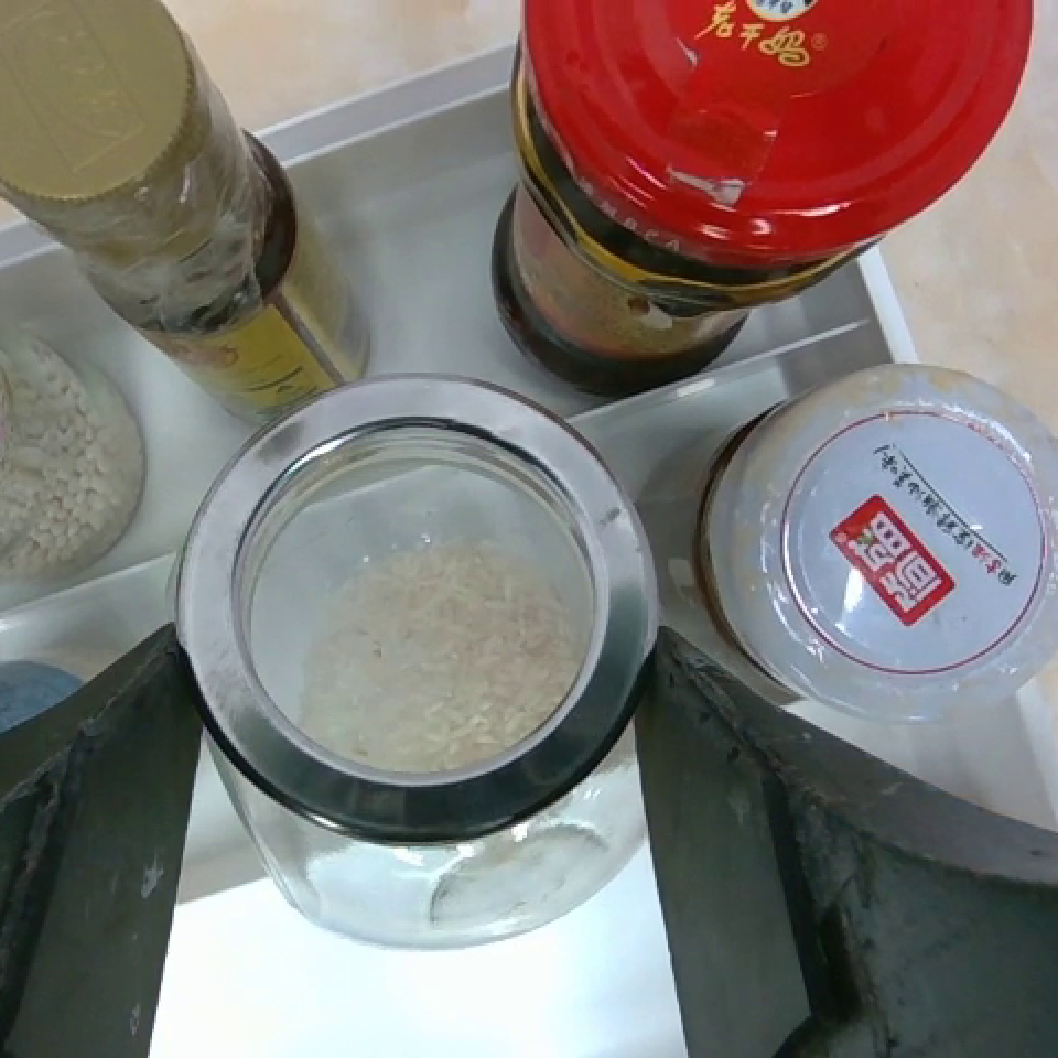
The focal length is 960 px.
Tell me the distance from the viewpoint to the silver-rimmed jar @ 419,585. Around 0.138 m.
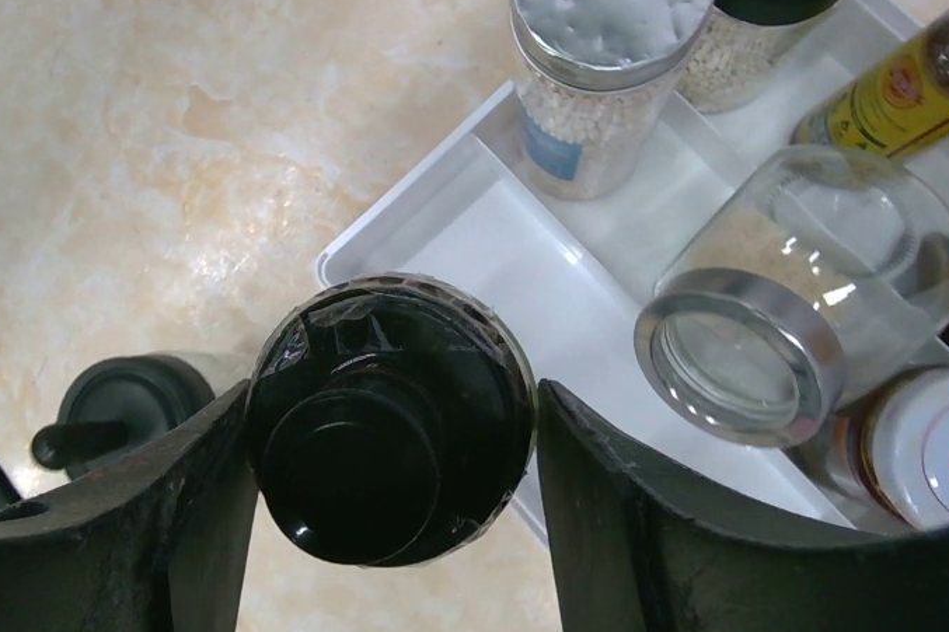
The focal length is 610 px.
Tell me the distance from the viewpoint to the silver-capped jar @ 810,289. Around 0.199 m.
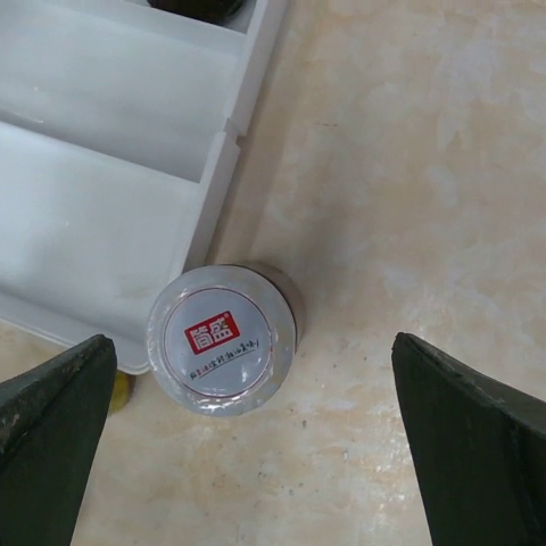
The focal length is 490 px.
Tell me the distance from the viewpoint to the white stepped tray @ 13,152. Around 0.305 m.
